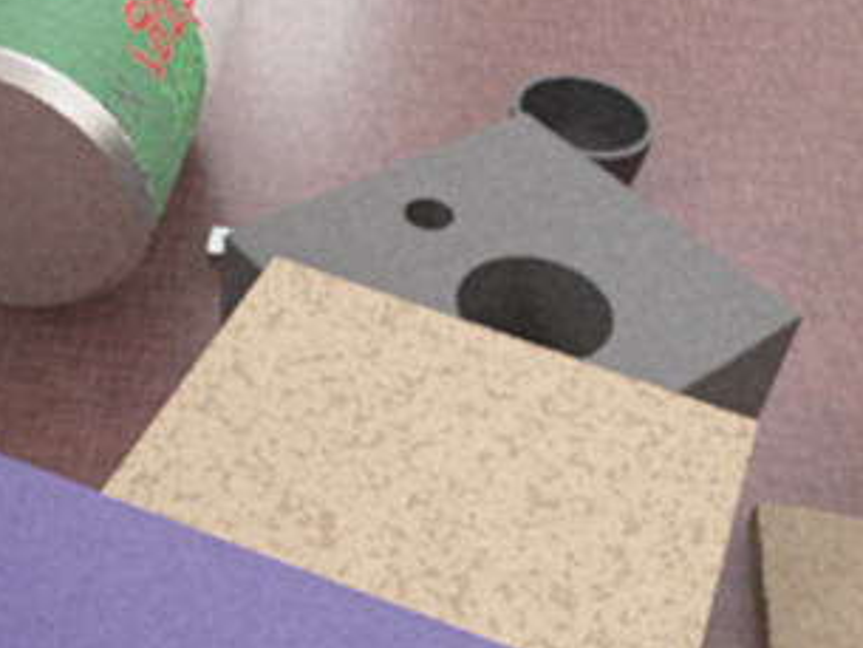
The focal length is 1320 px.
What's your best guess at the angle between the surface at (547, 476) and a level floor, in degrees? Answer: 0
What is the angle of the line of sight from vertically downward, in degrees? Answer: 48
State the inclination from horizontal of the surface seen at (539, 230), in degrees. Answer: 0
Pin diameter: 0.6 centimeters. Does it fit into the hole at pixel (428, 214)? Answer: Yes.
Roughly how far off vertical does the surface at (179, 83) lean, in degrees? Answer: 18
